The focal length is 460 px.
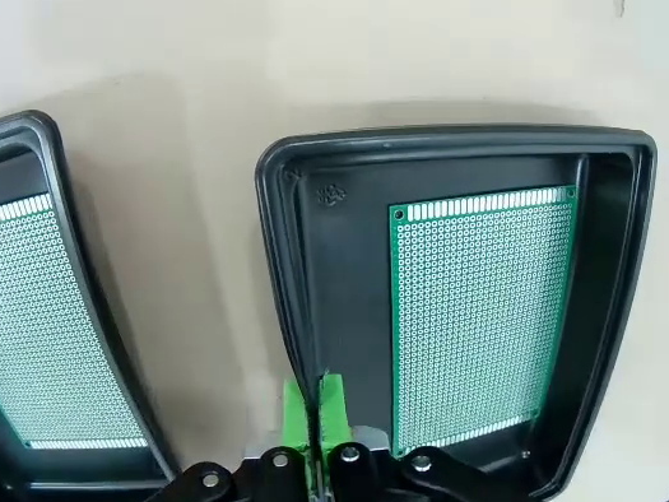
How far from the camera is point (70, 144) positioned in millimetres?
134

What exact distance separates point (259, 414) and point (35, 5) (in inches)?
7.13

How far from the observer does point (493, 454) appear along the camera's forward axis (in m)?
0.212

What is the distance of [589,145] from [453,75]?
0.051 m

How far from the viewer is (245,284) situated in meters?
0.163

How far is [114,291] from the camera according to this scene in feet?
0.512

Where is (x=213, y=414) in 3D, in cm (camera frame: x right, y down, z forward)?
(-5.2, 7.0, 18.4)

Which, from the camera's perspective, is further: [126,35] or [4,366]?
[4,366]

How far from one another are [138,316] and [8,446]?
0.117m

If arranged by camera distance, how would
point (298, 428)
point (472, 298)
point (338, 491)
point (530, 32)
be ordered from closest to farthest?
point (338, 491) → point (298, 428) → point (530, 32) → point (472, 298)

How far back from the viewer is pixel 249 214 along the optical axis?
15.3cm

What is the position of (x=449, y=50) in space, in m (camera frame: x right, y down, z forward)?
(0.038, -0.067, 0.141)

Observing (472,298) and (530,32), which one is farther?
(472,298)

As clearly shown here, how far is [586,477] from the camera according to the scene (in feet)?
0.831

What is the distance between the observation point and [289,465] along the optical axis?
0.100 meters

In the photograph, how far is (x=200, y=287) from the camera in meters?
0.161

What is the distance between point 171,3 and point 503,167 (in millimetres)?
124

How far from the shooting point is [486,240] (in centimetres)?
16.3

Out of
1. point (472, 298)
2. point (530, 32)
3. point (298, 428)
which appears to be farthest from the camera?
point (472, 298)

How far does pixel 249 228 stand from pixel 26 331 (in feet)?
0.340

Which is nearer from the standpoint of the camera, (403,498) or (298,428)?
(403,498)

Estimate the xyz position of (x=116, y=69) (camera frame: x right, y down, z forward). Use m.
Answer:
(-0.069, -0.058, 0.128)

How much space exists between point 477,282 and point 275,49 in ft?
0.360
